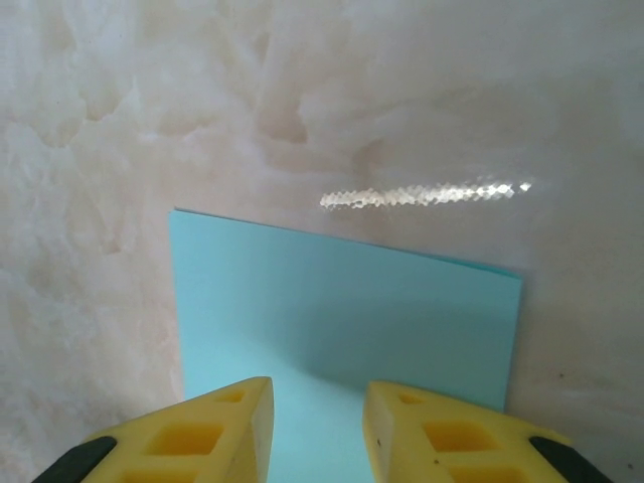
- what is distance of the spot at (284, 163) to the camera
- ~90 mm
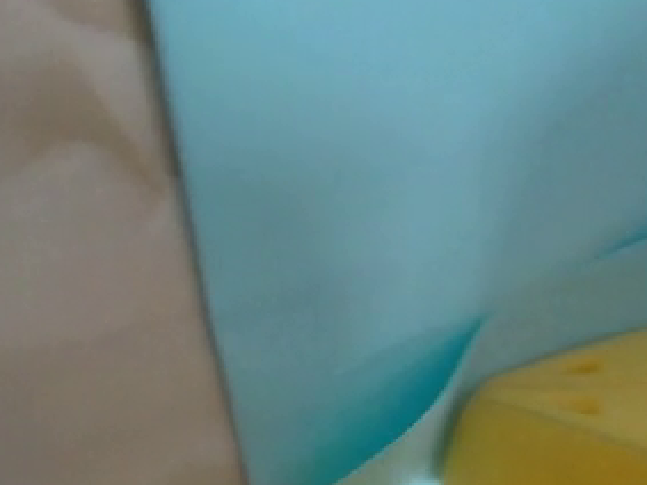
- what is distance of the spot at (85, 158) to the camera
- ~72 mm
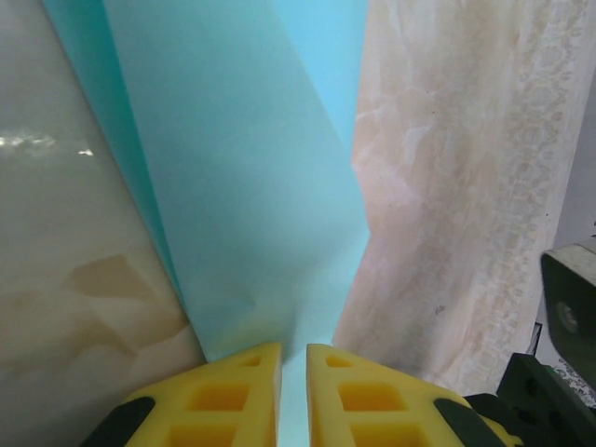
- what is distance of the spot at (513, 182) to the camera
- ~263 mm
